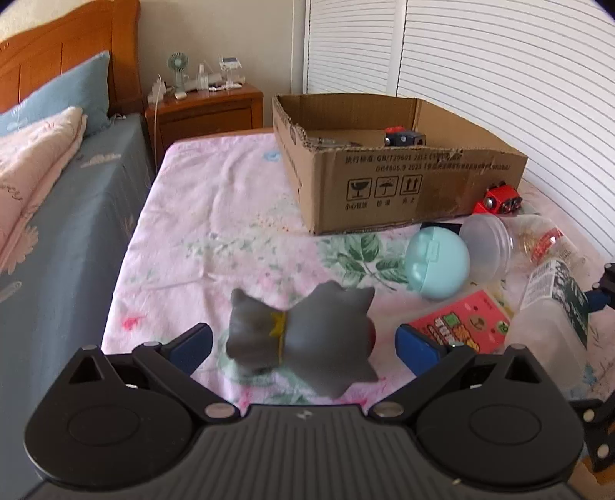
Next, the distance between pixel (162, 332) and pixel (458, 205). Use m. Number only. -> 0.279
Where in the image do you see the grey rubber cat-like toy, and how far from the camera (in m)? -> (307, 339), 0.124 m
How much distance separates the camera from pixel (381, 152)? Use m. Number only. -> 0.196
